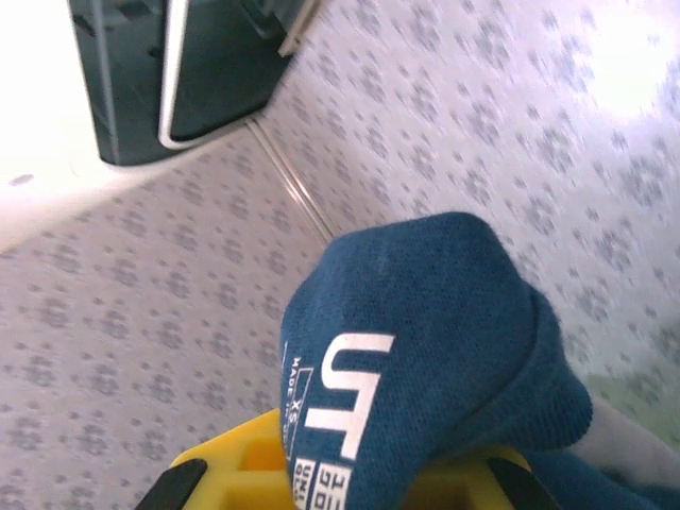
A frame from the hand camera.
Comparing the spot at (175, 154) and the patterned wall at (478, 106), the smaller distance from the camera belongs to the patterned wall at (478, 106).
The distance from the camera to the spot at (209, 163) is 787 mm.
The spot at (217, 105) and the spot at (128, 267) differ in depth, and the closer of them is the spot at (128, 267).
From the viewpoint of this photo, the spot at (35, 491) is 582 mm away.
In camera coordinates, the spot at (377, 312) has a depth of 63 mm.
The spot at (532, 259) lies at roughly 537 mm from the camera.
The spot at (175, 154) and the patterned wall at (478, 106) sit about 3547 mm from each other.
